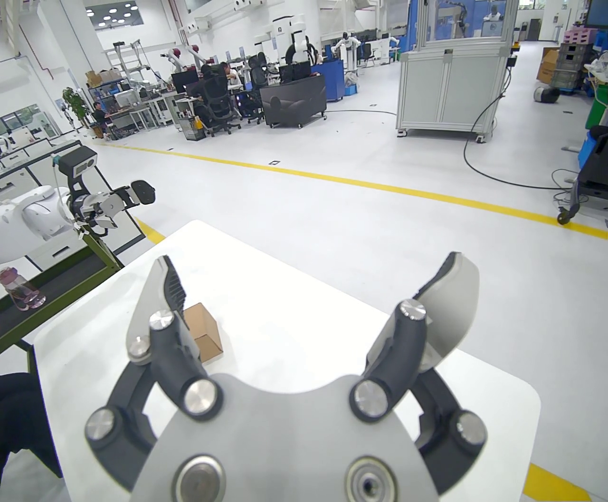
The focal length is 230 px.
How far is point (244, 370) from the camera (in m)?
0.424
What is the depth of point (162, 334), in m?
0.072
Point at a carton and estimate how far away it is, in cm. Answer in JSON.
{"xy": [205, 330], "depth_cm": 41.6}
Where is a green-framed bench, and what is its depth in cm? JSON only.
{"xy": [76, 280], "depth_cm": 90.8}
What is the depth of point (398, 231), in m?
1.534
